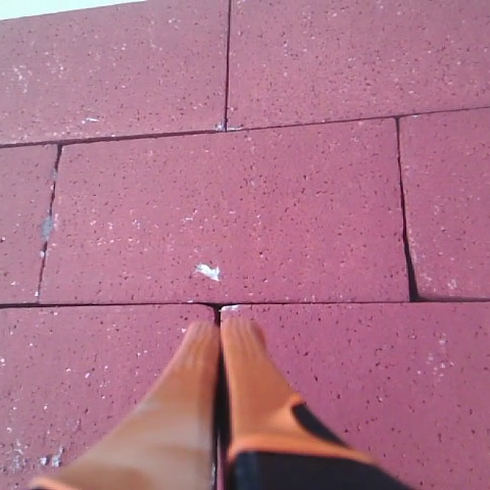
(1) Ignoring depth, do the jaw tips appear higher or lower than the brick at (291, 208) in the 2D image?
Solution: lower
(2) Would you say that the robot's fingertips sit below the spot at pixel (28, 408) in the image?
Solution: no
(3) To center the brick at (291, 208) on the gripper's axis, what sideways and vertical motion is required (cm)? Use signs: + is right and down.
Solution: (4.5, 3.0)
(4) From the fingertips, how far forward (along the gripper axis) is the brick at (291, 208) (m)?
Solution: 0.201
